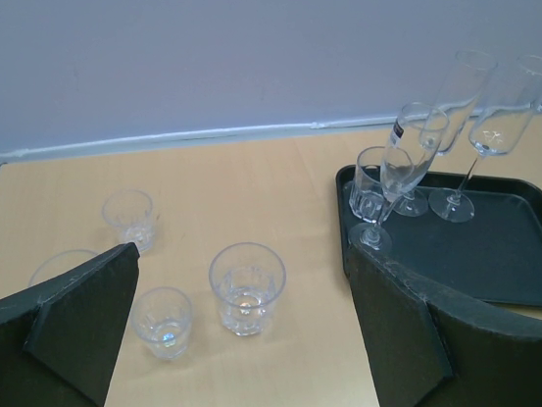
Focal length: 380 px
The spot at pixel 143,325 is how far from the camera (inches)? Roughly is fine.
17 inches
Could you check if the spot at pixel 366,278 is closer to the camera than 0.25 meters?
yep
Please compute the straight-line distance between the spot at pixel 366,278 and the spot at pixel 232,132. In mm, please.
632 millimeters
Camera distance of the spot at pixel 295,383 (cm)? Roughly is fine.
42 centimeters
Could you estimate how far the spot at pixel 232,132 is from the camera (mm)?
732 millimeters
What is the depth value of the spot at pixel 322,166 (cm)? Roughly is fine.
67 centimeters
